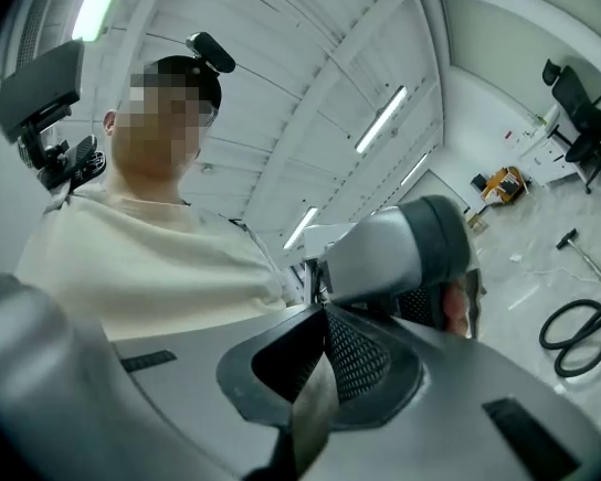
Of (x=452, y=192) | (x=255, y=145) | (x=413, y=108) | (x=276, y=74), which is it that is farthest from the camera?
(x=452, y=192)

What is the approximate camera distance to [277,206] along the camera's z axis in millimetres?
2899

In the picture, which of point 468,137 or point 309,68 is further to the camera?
point 468,137

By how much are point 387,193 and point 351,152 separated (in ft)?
7.900

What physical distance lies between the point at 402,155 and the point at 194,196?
4668 millimetres

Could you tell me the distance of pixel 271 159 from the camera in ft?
6.510

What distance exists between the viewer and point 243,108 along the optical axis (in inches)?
52.43

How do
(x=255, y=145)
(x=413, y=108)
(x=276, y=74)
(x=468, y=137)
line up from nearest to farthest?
(x=276, y=74) → (x=255, y=145) → (x=413, y=108) → (x=468, y=137)

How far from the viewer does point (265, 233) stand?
132.97 inches

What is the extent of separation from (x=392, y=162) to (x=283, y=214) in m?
3.141

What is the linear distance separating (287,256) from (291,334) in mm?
4442

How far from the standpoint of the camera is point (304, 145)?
205.7 cm

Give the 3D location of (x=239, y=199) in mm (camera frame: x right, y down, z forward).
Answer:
(-893, -582, 2324)

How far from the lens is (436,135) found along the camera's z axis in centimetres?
327.0

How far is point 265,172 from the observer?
6.888ft

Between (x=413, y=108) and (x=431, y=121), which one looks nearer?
(x=413, y=108)

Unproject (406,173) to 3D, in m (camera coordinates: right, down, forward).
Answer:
(2.947, -1.856, 3.897)

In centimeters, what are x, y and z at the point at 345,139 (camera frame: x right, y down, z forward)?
(68.1, -159.5, 228.6)

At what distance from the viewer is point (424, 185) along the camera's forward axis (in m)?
4.812

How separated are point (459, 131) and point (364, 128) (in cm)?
322.6

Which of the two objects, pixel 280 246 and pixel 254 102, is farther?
pixel 280 246

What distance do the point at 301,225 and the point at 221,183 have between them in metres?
1.675

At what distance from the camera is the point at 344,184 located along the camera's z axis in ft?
10.975
